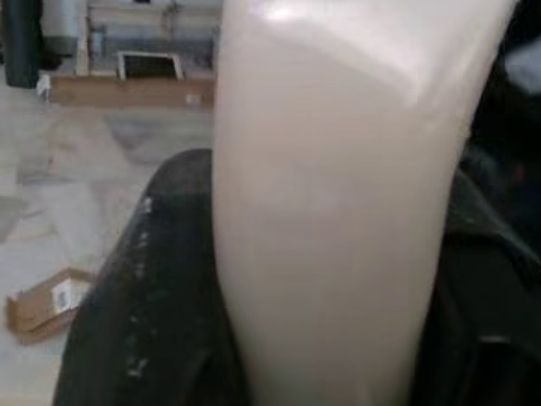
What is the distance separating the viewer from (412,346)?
0.07 meters

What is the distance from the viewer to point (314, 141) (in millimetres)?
88

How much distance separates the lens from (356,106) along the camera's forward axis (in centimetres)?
8.8

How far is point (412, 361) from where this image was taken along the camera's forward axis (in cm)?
6.8

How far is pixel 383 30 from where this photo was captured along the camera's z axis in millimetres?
88

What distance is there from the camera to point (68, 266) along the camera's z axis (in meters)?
1.30

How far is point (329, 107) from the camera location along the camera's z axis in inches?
3.50

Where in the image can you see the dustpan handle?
(366, 186)

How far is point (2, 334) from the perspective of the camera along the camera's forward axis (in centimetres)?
110.1
